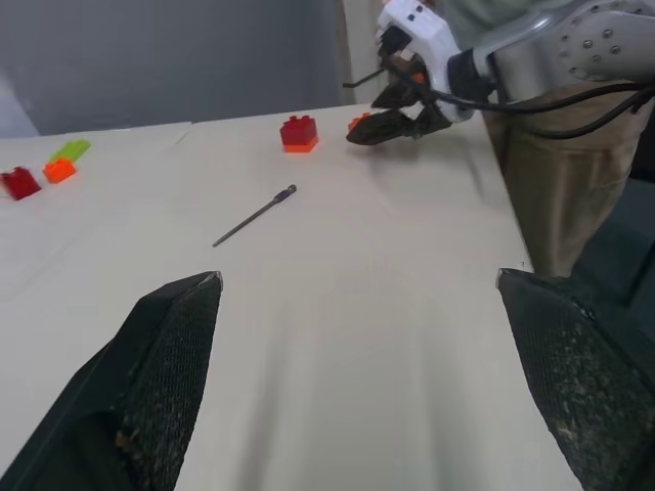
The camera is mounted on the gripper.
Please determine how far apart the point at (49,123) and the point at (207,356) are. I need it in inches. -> Approx. 37.4 in.
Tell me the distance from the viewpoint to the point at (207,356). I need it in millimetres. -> Approx. 93 mm.
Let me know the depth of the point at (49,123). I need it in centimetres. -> Approx. 82.6 cm.
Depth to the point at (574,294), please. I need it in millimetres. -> Approx. 73 mm.
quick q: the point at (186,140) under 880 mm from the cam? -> Yes.
